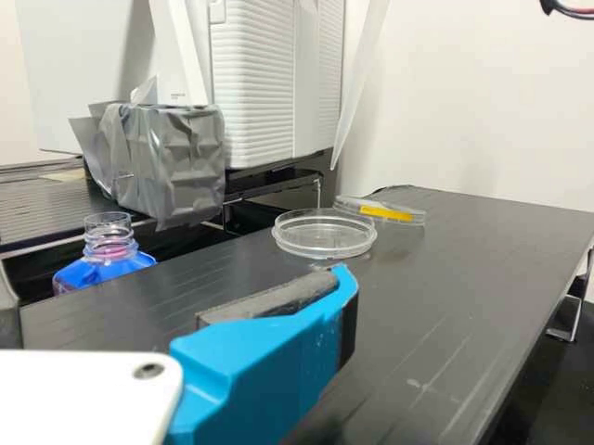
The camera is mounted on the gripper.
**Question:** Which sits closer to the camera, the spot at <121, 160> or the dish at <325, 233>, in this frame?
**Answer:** the dish at <325, 233>

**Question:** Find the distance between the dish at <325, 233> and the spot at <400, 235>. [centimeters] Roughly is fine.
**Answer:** 7 centimeters

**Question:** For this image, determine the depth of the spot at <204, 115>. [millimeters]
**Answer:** 443 millimeters

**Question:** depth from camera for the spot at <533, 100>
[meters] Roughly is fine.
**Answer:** 0.59 meters

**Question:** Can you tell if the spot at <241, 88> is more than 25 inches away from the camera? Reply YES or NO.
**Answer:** NO

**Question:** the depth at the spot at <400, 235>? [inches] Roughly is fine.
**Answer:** 16 inches

